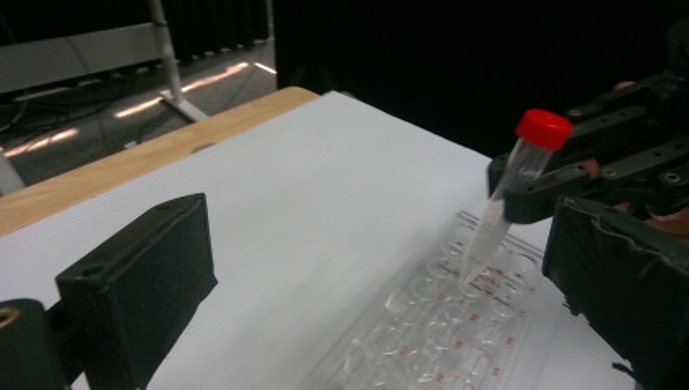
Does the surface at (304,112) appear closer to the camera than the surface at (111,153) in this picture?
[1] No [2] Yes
[2]
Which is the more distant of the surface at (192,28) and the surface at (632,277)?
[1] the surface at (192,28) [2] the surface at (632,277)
[1]
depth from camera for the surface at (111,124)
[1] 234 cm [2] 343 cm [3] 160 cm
[3]
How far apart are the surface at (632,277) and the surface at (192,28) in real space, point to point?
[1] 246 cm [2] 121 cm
[1]
